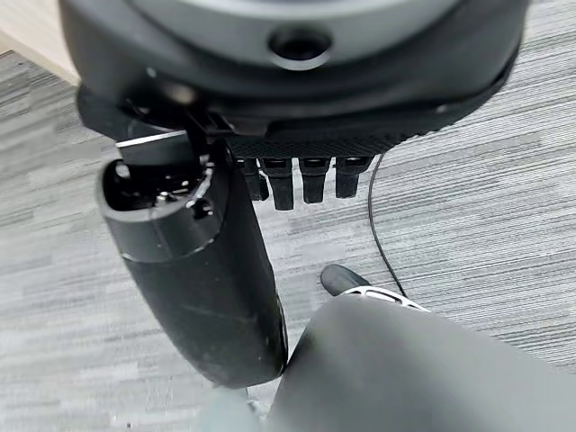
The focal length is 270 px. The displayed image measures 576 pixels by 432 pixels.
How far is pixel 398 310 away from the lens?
0.110 m

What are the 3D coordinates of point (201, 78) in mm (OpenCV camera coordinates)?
(-15, -25, 47)

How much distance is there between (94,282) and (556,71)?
1.161m

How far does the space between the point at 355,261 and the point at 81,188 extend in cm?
71.9

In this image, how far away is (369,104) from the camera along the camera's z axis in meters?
0.053

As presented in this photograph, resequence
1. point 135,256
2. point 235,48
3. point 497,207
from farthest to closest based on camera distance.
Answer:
point 497,207 > point 135,256 > point 235,48

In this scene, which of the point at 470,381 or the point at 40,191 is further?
the point at 40,191

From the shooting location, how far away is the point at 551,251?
54.8 cm

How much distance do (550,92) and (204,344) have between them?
0.806 m

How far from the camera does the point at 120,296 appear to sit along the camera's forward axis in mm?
678

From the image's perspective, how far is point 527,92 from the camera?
56.3cm

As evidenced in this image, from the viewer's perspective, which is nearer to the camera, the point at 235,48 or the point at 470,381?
the point at 235,48

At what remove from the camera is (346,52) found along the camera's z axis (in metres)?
0.045

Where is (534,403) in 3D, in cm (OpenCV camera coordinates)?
(6.3, 4.5, 6.7)

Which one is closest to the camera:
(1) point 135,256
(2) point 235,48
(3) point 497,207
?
(2) point 235,48

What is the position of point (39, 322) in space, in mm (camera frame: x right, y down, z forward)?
(-655, 258, 708)

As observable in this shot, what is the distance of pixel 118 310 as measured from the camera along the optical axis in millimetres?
678

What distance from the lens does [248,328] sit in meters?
0.088

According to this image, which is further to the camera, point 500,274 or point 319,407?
point 500,274

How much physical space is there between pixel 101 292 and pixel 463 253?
85.5cm

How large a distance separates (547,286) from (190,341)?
0.732 meters

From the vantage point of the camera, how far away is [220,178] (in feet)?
0.215
